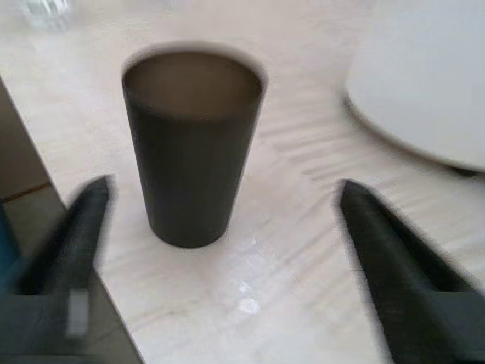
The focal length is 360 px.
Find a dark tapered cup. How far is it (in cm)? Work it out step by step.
Location: (192, 85)
Opposite edges: (154, 232), (202, 47)
Size in pixels = √((202 − 154)² + (232 − 47)²) = 191 px
Real size ≈ 12.5 cm
Distance = focal length × real size ÷ size in pixels = 360 × 12.5 ÷ 191 = 23.6 cm
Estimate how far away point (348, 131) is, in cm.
35.4
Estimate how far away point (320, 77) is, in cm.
43.2
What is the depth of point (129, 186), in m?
0.295
